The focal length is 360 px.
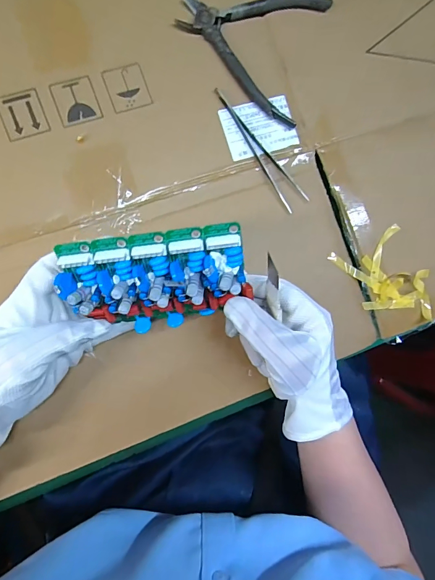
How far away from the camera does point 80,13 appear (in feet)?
1.072

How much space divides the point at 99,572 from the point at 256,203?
12.57 inches

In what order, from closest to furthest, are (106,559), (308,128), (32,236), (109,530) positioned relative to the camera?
(106,559) → (109,530) → (32,236) → (308,128)

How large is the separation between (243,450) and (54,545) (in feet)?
0.752

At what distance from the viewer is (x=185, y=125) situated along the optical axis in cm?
33.8

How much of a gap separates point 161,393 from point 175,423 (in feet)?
0.097

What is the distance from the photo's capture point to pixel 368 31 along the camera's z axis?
14.45 inches

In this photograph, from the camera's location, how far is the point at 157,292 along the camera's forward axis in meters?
0.253

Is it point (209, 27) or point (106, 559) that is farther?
point (209, 27)

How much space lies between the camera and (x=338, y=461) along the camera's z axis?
0.993ft

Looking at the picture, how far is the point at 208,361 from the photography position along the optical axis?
0.329 meters

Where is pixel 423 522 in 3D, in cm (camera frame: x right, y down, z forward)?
(81.6, 92.3, 138.3)

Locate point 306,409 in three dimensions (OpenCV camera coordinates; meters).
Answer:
(0.071, 0.095, 0.280)

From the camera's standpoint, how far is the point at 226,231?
0.806ft

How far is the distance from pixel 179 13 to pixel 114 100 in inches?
4.02

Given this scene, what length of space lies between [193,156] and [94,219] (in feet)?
0.356

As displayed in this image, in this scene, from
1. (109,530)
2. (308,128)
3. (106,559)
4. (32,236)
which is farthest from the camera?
(308,128)

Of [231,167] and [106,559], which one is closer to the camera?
[106,559]

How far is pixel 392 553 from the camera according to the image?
0.318 m

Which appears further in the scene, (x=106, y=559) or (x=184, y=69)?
(x=184, y=69)

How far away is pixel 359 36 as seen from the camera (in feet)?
1.198

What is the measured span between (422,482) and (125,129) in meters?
1.564

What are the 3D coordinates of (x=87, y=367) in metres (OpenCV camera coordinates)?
(-0.113, 0.068, 0.313)
